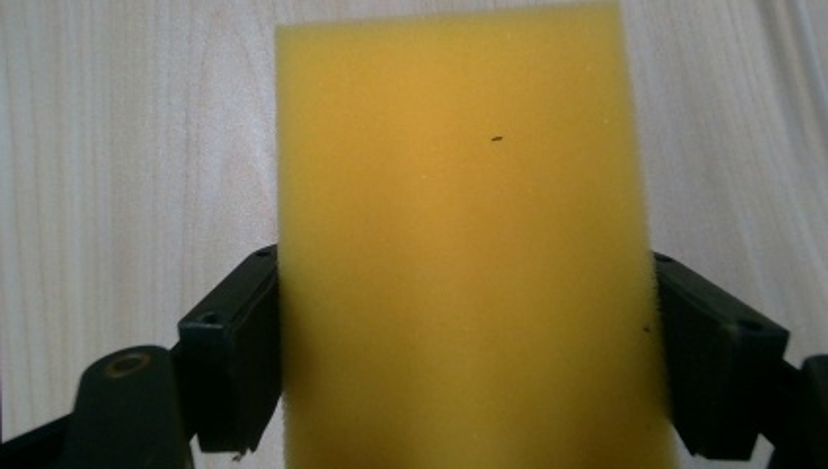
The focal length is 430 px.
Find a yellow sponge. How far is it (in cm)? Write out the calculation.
Position in the image: (473, 352)
Edges: (279, 249), (646, 235)
Apparent size = √((646 − 279)² + (249 − 235)²) = 367 px
True size ≈ 6.1 cm
Distance from the camera = focal length × true size ÷ apparent size = 430 × 6.1 ÷ 367 = 7.1 cm
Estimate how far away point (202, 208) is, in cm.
11.7
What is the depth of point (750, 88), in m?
0.114
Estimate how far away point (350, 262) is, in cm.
6.8
